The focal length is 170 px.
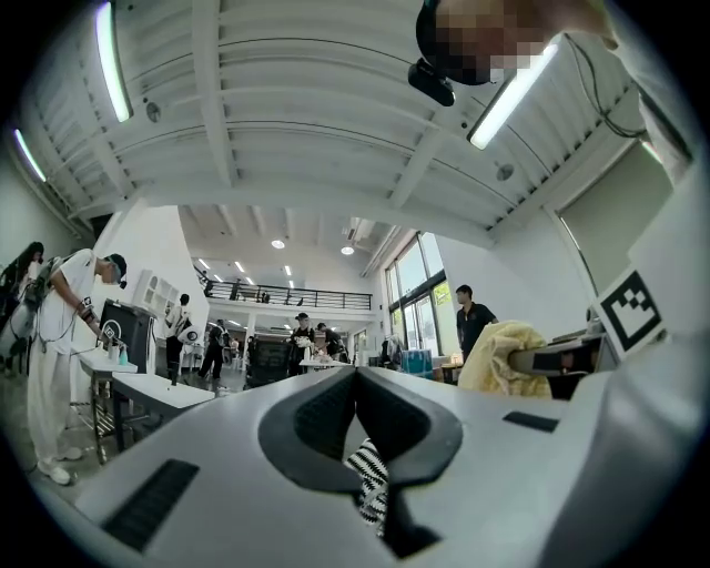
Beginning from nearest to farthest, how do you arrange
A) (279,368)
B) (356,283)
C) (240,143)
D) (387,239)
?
(240,143)
(279,368)
(387,239)
(356,283)

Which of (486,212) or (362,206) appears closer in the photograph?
(362,206)

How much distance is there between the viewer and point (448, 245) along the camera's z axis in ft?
11.411

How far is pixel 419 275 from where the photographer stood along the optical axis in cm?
505.1

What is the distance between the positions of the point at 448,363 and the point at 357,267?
5.349m

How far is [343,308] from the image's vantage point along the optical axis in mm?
6847

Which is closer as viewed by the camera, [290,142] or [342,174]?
[290,142]

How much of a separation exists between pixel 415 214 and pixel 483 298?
201.3 cm

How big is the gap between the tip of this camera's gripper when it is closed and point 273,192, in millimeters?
2019

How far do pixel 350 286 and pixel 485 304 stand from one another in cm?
529.7

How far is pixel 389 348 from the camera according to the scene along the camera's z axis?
219.72 inches

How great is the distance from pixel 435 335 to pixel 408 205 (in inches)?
136.76

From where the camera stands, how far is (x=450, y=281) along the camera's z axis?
11.048 feet

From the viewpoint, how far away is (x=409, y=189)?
5.324 feet

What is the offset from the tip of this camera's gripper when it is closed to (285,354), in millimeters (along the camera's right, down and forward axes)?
(-908, 882, 1926)

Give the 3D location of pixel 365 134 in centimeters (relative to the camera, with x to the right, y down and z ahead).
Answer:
(11.2, -139.8, 125.6)

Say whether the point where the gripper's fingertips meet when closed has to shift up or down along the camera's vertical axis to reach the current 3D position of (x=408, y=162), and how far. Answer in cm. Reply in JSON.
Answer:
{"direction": "up", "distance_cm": 134.5}

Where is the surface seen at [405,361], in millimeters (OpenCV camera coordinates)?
(1046, 1558, 3121)

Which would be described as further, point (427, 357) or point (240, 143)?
point (427, 357)

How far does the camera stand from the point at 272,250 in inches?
262.84

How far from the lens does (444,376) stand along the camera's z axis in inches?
112.07

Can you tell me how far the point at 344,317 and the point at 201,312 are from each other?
5149mm

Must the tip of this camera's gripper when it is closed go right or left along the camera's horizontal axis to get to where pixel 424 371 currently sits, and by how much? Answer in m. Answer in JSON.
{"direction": "right", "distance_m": 1.313}

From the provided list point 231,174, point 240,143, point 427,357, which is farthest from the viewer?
point 427,357

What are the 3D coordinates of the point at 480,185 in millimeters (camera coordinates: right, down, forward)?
(1610, -1246, 1634)

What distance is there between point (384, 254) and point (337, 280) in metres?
2.234

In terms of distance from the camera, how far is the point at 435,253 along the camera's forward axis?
14.436 ft
